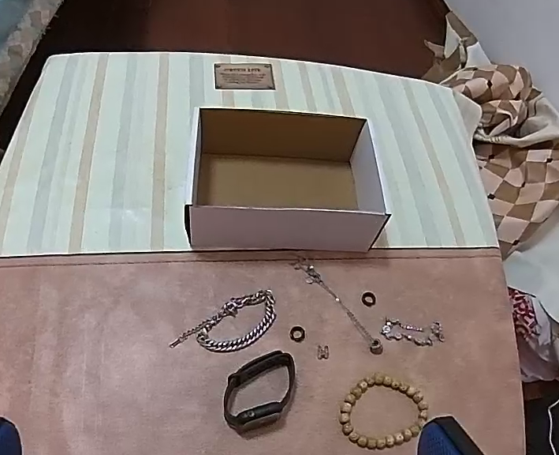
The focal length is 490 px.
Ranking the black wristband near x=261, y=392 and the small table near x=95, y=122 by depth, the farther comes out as the small table.
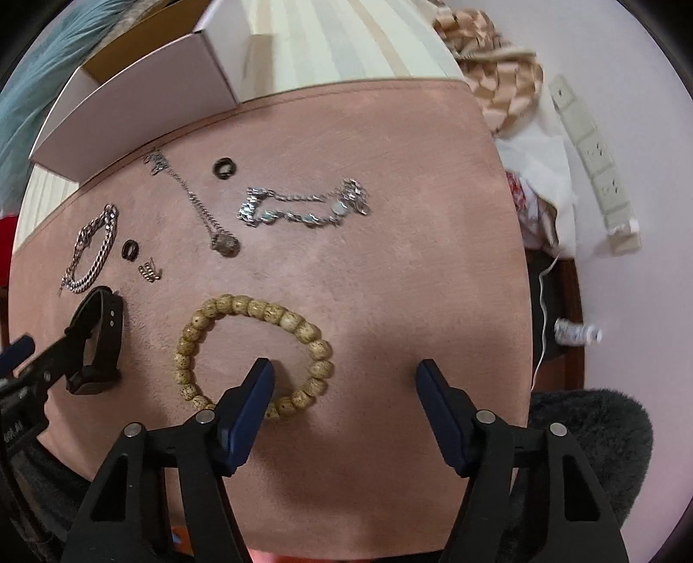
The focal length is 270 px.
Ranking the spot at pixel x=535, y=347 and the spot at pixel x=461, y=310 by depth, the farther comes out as the spot at pixel x=535, y=347.
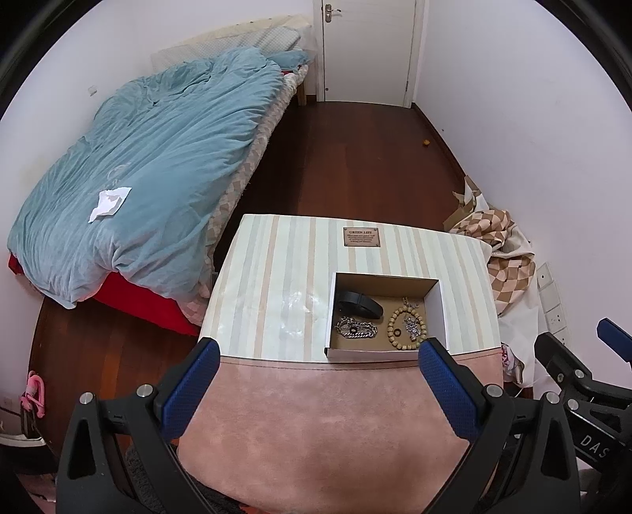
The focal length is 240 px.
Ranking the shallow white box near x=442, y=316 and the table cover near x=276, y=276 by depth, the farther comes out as the table cover.
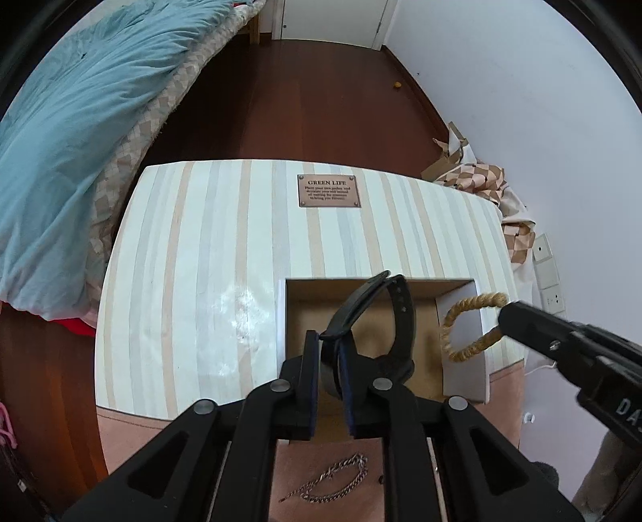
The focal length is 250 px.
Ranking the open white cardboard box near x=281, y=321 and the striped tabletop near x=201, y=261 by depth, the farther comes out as the striped tabletop.
